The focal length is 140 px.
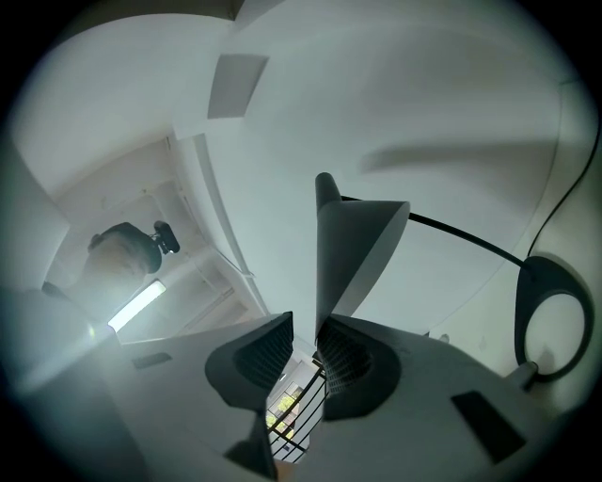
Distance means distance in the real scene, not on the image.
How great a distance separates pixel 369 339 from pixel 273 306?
1.62 metres

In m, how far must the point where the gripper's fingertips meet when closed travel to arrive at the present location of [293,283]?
0.74

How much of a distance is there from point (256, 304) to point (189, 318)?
4.883 ft

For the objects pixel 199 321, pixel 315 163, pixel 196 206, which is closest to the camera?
pixel 315 163

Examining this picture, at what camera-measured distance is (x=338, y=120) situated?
0.25 m

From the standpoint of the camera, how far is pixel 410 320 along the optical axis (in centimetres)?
40.8

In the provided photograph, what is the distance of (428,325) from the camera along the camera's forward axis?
0.36 metres

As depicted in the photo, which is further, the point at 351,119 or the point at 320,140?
the point at 320,140

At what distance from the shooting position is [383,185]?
282 millimetres

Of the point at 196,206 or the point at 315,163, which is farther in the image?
the point at 196,206

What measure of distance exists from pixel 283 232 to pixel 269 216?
93 mm

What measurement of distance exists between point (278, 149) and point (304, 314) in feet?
3.44

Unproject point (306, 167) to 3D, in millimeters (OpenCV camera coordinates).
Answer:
(-3, -210, 371)

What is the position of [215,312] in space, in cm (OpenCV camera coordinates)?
(-196.9, 151.3, 257.7)

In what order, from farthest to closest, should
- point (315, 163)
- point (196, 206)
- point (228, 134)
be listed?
1. point (196, 206)
2. point (228, 134)
3. point (315, 163)

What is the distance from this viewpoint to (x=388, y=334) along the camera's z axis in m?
0.06

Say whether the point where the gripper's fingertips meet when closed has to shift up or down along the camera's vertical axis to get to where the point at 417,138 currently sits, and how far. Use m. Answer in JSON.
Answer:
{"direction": "up", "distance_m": 0.245}

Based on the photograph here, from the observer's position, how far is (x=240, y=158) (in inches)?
20.46

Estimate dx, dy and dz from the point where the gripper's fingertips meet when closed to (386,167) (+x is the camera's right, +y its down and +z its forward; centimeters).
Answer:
(17.3, -21.1, 15.0)

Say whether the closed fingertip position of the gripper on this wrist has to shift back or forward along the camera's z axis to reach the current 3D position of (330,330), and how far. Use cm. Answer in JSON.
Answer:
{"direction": "back", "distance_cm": 2.1}

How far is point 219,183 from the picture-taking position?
75.0cm

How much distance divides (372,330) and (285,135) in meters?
0.46

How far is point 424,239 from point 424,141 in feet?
0.69

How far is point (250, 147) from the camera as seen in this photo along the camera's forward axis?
17.72 inches

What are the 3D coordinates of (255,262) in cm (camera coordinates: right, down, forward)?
(-39.5, 15.5, 104.3)

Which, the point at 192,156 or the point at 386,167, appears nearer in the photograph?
the point at 386,167

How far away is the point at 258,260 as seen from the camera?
977 millimetres
